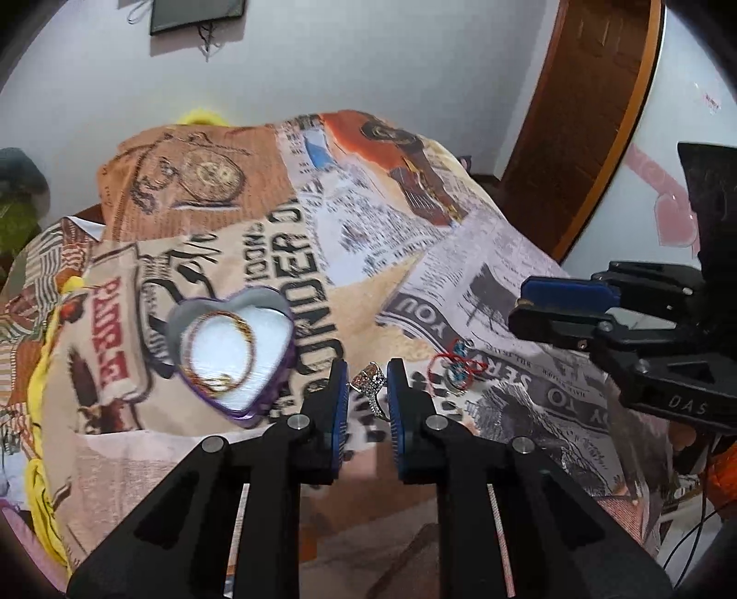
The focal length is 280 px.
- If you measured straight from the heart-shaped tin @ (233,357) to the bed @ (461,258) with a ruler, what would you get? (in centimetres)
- Looks like 23.3cm.
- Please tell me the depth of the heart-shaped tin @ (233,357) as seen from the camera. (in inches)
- Close to 7.1in.
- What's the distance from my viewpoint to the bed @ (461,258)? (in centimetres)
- The depth is 28.4cm.
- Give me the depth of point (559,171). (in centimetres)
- Maybe 145.2cm.
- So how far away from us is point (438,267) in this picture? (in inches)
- 9.8in.
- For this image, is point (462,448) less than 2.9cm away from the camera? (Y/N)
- N
